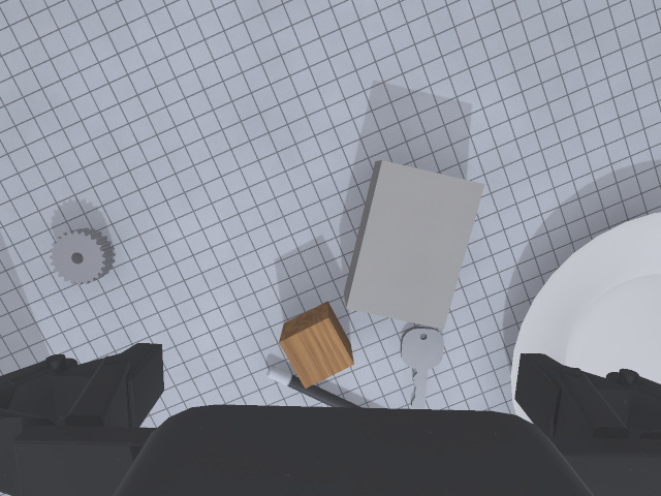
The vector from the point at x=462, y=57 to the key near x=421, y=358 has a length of 16.9 cm.
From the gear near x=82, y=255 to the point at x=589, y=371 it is 30.2 cm.
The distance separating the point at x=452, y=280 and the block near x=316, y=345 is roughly 7.8 cm.
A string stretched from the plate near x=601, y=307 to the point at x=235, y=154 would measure 22.6 cm.
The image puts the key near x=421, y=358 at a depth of 26.3 cm.
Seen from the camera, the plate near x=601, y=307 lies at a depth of 25.9 cm.
